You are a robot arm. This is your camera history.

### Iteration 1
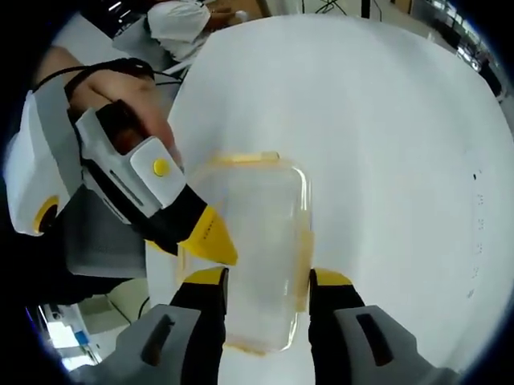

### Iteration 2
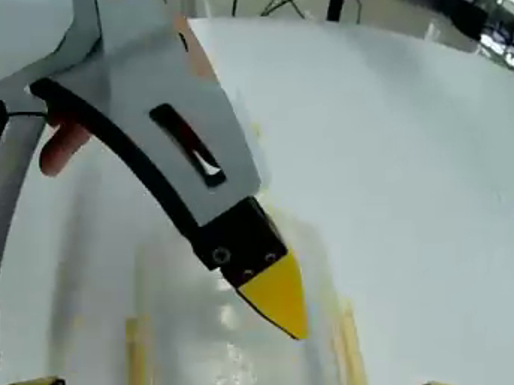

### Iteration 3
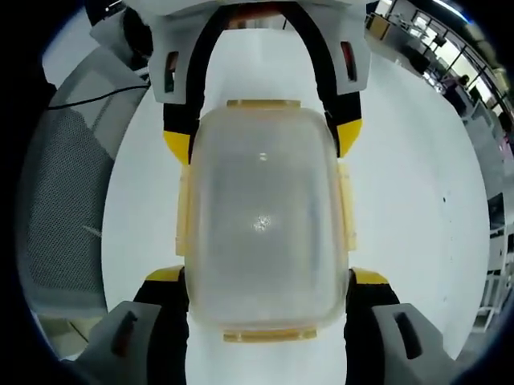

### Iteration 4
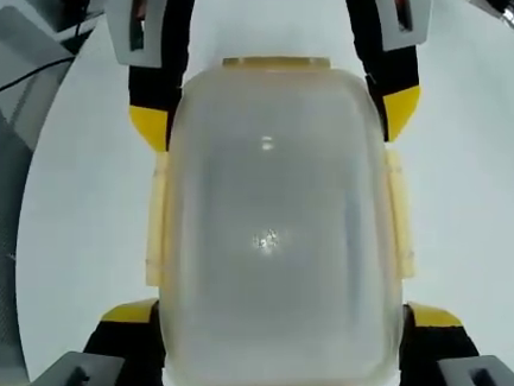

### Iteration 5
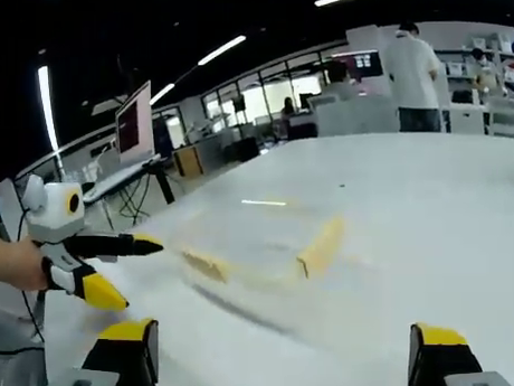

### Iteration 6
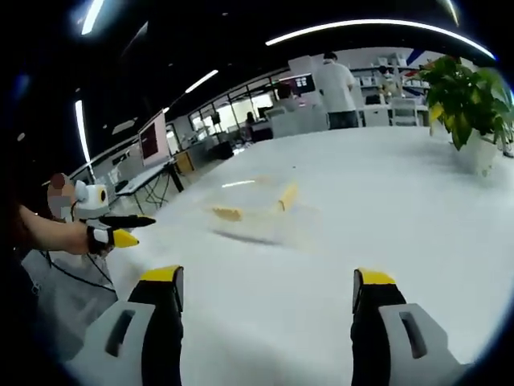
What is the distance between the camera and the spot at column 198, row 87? 4591 millimeters
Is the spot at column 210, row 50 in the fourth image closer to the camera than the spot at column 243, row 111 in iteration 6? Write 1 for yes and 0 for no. 1
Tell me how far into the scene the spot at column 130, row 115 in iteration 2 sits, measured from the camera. 73 millimeters
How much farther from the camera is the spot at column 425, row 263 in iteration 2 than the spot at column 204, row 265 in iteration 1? 47 millimeters
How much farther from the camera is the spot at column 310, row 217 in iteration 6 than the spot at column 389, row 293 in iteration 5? 126 millimeters
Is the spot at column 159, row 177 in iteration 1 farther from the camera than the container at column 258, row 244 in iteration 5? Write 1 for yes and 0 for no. 0
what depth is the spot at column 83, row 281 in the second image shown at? 222 millimeters
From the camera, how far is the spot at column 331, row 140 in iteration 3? 125 millimeters
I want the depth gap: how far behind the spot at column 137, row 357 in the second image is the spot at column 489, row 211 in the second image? 117 millimeters
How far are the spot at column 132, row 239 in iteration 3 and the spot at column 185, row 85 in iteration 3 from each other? 189 millimeters
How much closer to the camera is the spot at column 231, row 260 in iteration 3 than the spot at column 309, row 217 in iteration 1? 79 millimeters
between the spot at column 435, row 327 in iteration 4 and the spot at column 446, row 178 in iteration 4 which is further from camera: The spot at column 446, row 178 in iteration 4
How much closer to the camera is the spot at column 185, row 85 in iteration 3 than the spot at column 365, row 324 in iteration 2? 149 millimeters
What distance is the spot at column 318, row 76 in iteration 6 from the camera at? 2041 millimeters
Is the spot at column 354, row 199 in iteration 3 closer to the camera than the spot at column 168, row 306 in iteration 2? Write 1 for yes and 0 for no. 1
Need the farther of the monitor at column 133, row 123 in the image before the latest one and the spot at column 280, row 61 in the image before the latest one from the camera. The spot at column 280, row 61 in the image before the latest one
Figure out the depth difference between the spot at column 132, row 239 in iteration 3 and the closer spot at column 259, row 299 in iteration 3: 60 millimeters
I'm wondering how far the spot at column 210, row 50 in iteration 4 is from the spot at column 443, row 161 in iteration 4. 251 millimeters
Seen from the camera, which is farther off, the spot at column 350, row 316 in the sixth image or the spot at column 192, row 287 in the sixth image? The spot at column 192, row 287 in the sixth image
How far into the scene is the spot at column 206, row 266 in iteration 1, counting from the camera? 209 millimeters
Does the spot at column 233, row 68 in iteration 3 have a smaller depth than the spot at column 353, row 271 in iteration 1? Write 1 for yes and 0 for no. 0
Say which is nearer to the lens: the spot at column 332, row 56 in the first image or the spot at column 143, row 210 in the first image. The spot at column 143, row 210 in the first image
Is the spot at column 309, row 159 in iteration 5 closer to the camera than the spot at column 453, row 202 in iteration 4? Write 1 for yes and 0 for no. 0
